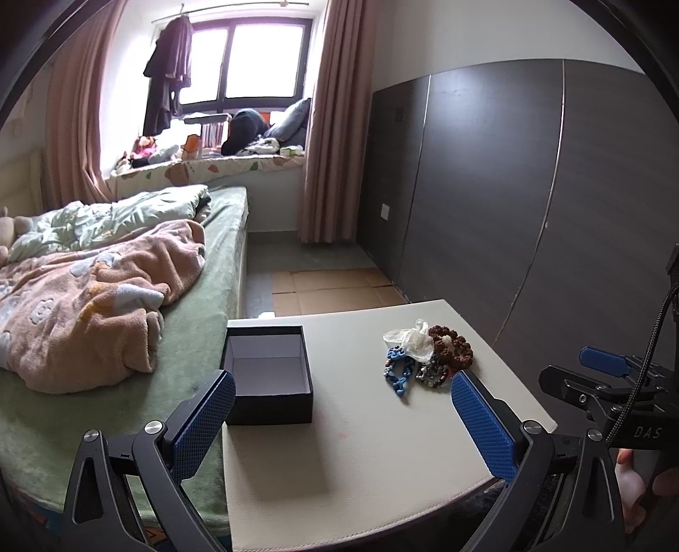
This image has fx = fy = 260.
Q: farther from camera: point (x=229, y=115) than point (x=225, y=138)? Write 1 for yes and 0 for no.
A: 0
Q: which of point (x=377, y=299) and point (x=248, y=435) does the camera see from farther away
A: point (x=377, y=299)
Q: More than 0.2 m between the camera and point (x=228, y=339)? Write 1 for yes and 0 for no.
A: 1
